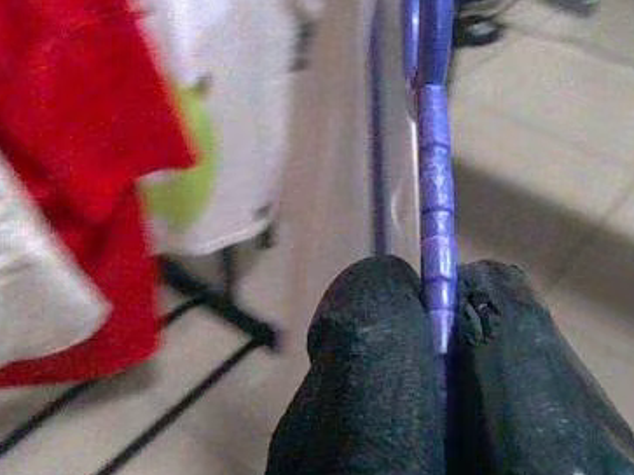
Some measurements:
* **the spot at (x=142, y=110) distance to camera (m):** 0.66
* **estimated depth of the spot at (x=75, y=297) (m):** 0.69
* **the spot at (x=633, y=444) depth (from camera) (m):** 0.06
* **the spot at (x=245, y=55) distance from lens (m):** 0.89
